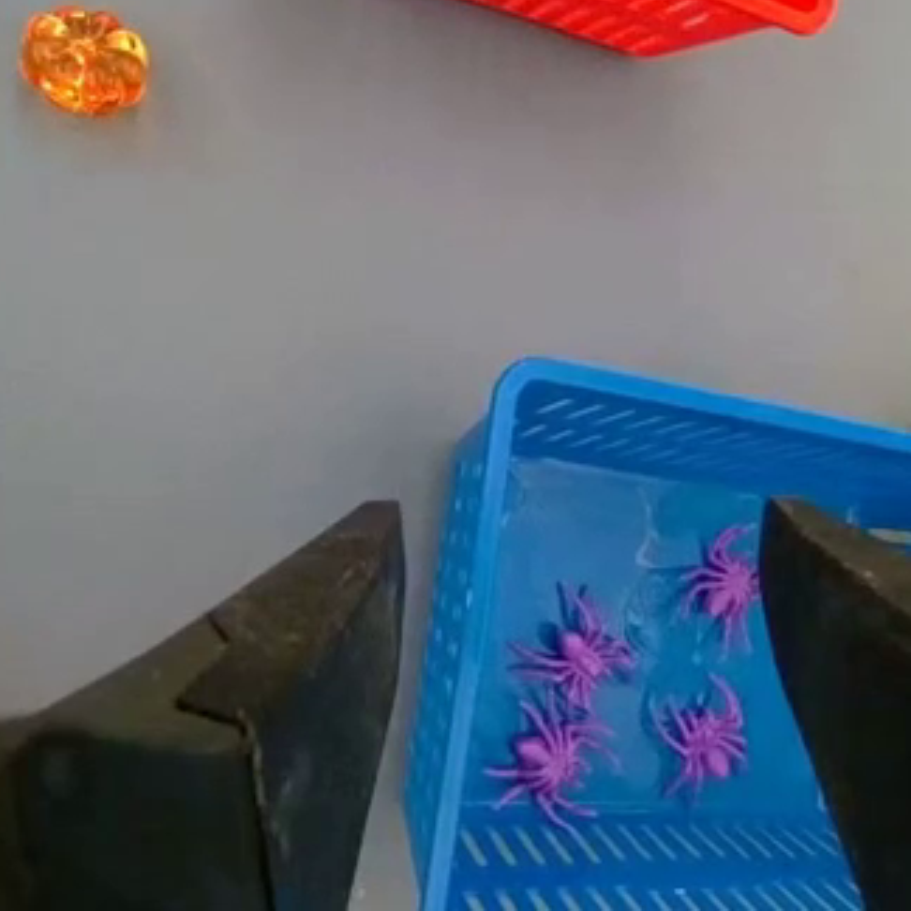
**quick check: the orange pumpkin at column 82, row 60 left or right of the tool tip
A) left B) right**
A) left

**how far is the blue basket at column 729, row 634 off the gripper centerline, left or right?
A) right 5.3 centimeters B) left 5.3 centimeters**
A) right 5.3 centimeters

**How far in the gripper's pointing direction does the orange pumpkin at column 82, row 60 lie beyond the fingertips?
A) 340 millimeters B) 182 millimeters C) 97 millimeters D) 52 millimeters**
C) 97 millimeters

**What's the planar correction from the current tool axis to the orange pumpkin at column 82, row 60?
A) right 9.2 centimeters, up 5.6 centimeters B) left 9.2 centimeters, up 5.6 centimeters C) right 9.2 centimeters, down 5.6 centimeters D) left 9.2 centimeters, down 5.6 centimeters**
B) left 9.2 centimeters, up 5.6 centimeters

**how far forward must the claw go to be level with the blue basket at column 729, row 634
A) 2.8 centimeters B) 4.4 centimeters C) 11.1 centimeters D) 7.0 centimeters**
C) 11.1 centimeters

